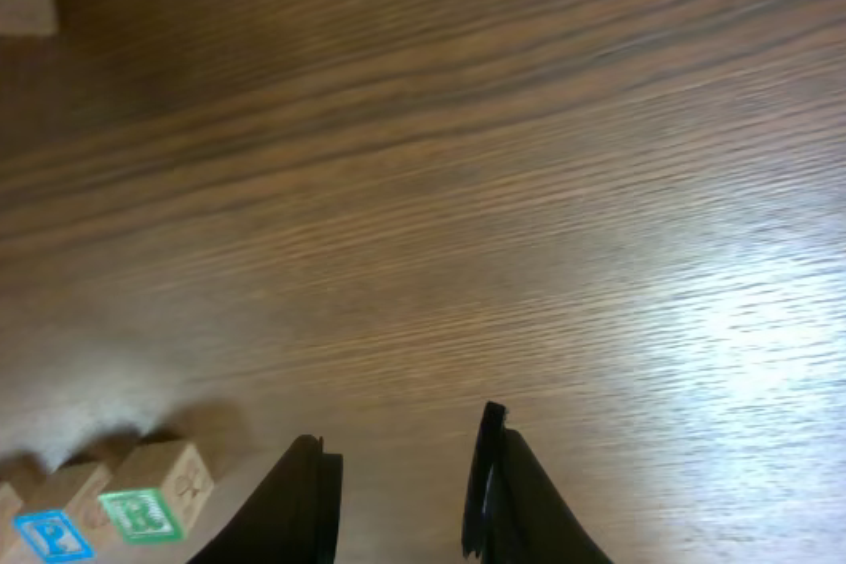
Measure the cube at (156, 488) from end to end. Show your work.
Physical size ≈ 4.2 cm
Opposite edges: (126, 459), (192, 524)
Size in the image = √((192 − 126)² + (524 − 459)²) = 93 px
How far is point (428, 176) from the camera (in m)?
0.173
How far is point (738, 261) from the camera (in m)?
0.170
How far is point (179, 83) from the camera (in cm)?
17.2
